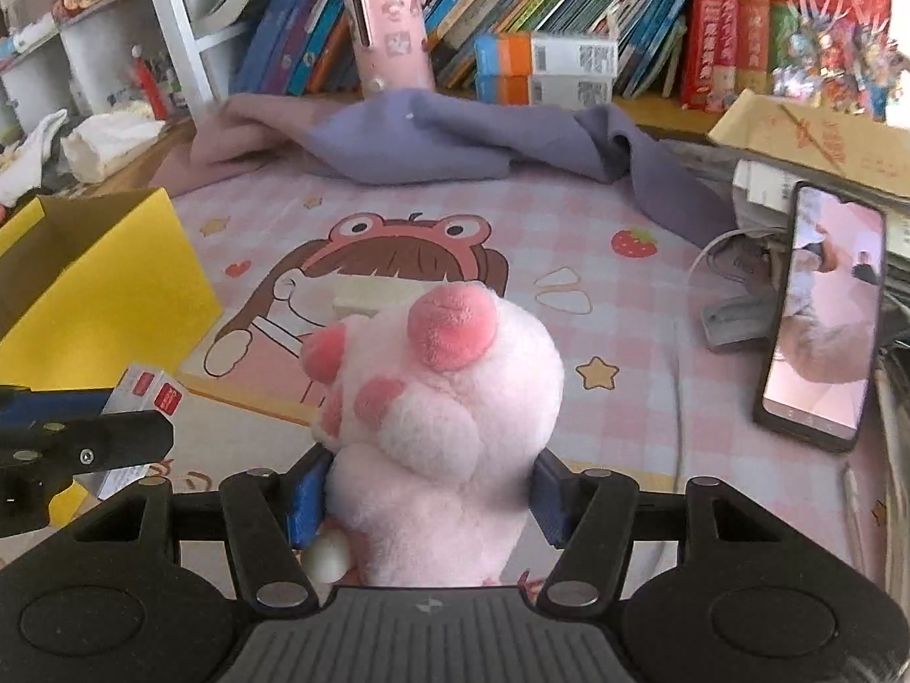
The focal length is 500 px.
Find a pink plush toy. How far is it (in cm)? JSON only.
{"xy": [441, 407], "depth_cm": 10.7}
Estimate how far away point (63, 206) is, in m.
0.36
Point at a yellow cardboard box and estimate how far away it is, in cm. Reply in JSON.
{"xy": [80, 291], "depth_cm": 24.4}
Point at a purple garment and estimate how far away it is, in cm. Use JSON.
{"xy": [401, 135], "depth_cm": 43.9}
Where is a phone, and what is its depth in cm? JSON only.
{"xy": [827, 315], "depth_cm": 22.0}
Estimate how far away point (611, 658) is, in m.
0.04
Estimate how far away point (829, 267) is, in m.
0.22
